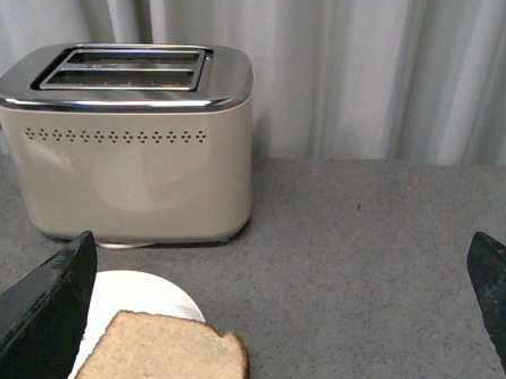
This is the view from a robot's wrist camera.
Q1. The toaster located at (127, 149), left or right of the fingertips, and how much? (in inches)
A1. left 4

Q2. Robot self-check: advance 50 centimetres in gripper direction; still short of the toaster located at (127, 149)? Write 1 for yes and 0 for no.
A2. 0

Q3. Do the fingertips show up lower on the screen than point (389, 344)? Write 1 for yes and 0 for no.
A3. 0

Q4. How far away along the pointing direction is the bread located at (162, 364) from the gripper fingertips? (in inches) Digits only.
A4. 6

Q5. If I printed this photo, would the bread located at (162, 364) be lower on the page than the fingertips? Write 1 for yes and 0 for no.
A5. 1

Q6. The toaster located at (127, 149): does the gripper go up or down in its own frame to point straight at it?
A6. down

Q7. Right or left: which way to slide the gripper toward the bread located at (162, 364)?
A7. left

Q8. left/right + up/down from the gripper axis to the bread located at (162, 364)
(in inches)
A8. left 3, down 10

